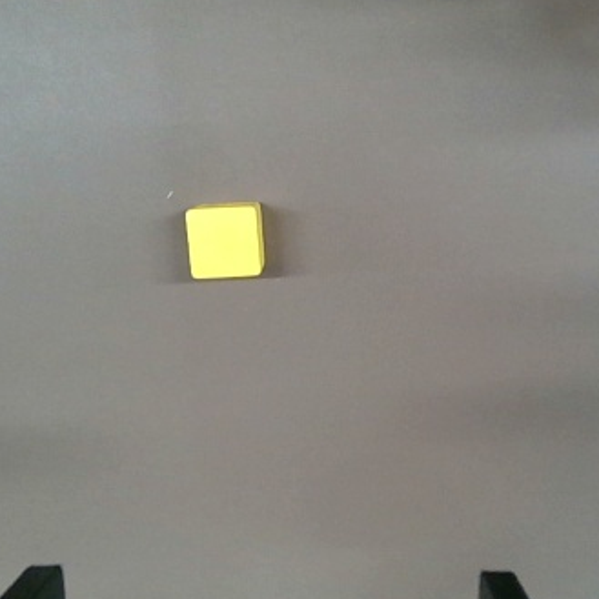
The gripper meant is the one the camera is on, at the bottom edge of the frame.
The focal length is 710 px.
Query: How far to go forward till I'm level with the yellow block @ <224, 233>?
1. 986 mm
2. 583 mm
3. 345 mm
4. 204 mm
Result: 3
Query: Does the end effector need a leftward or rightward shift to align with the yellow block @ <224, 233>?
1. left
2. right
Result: 1
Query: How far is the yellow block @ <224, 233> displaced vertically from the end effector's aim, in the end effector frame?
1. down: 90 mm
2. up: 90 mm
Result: 2
